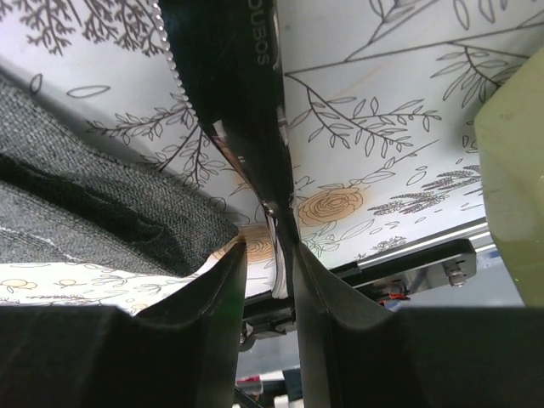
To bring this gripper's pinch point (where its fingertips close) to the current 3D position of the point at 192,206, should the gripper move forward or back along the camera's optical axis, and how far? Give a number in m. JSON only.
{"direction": "back", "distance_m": 0.038}

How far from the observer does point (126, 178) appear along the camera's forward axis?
0.091 meters

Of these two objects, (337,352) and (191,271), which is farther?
(191,271)

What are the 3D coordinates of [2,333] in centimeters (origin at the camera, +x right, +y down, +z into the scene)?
(-2.7, 1.2, 3.3)

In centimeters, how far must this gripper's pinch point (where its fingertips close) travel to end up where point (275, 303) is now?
10.5

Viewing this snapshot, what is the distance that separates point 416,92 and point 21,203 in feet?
0.343

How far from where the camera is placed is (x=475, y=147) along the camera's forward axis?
0.376 ft

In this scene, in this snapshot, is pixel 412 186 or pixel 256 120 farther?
pixel 412 186

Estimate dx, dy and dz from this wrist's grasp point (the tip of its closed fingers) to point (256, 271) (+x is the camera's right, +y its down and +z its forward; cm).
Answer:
(-0.7, 1.6, 3.2)

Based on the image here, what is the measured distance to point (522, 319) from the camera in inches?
1.31

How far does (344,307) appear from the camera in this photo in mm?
78

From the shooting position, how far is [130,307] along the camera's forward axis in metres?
0.200

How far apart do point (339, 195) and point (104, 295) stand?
13.6cm

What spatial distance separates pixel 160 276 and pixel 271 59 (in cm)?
13.0

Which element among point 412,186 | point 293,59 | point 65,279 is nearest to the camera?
point 293,59

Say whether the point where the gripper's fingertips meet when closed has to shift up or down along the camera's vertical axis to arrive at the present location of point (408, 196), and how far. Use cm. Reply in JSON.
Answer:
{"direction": "up", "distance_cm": 2.4}

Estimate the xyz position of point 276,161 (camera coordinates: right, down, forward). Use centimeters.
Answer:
(0.1, -1.3, 9.6)

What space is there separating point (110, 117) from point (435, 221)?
5.82 inches

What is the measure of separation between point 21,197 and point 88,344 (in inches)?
2.62

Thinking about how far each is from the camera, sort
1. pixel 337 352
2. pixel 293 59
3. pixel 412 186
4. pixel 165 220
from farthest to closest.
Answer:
pixel 412 186, pixel 165 220, pixel 293 59, pixel 337 352

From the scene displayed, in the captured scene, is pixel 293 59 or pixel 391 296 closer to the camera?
pixel 293 59

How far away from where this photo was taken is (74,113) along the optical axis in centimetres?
7.7

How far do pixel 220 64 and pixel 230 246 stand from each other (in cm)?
9.2

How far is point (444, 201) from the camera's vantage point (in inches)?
5.75

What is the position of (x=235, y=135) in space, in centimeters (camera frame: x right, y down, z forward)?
(-1.0, -1.9, 8.6)

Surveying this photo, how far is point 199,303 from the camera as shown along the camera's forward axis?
0.081 meters

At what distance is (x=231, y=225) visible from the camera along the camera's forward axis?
0.428 ft
